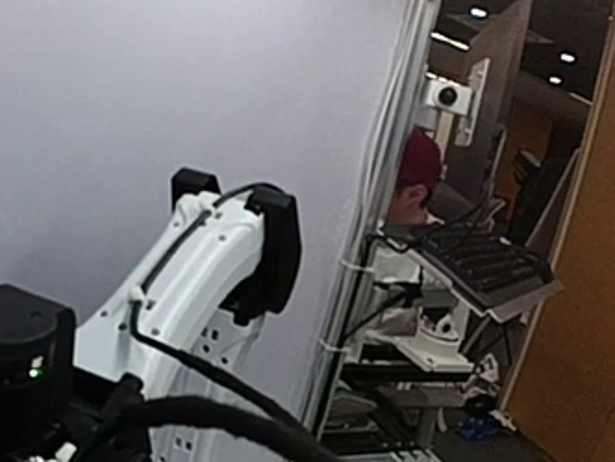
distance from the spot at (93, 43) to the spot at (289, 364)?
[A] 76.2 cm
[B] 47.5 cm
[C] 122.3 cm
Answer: [B] 47.5 cm
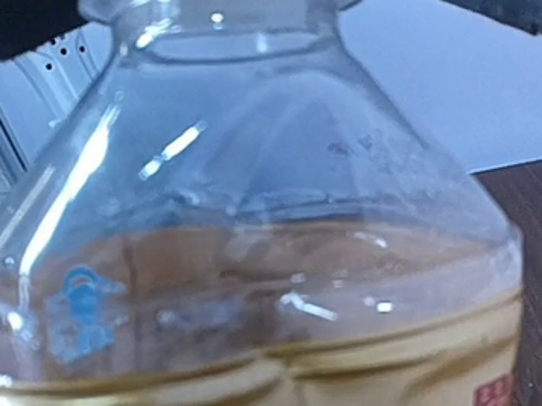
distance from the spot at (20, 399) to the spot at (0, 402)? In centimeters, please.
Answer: 0.3 cm.
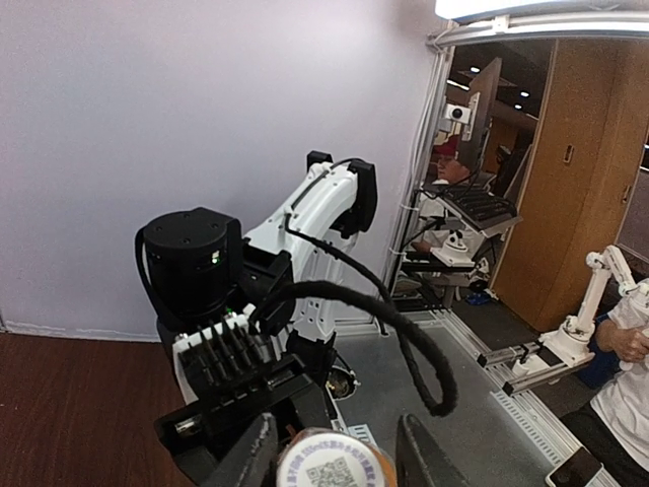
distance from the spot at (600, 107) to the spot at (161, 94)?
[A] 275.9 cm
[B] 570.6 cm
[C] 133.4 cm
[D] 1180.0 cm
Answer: [A] 275.9 cm
